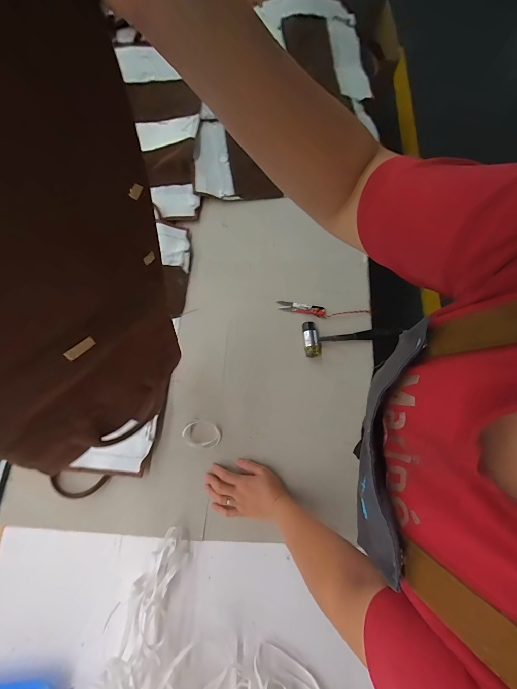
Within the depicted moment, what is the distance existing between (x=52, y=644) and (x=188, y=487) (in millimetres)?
304

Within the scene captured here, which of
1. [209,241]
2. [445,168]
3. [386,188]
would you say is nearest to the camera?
[445,168]

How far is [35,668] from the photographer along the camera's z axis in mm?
470

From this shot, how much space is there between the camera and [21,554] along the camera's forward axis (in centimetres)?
53.1

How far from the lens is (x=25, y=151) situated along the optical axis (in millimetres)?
260

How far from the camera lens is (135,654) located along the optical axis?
1.497 feet

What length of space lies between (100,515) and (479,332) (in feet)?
2.054

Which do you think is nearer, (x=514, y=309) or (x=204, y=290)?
(x=514, y=309)

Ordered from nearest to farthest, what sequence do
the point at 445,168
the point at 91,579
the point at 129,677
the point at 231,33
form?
the point at 231,33
the point at 445,168
the point at 129,677
the point at 91,579

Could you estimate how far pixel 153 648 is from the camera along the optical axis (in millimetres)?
448

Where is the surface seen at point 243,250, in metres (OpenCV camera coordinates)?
(-0.030, -0.211, 0.681)

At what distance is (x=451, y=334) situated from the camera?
0.230 meters

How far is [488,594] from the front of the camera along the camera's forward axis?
0.515 feet

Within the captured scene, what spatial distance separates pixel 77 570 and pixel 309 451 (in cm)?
45.4

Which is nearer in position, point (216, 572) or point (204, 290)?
point (216, 572)

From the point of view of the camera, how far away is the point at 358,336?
0.604 meters

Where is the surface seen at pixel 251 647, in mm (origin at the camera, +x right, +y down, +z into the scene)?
(-10, 492, 473)

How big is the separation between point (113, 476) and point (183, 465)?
12.2cm

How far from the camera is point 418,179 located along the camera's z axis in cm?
24.2

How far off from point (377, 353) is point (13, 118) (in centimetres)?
58.5

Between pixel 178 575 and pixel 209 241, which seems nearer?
pixel 178 575

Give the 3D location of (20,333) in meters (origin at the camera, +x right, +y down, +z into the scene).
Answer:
(-0.216, -0.009, 0.284)

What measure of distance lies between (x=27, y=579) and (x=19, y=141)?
653 mm
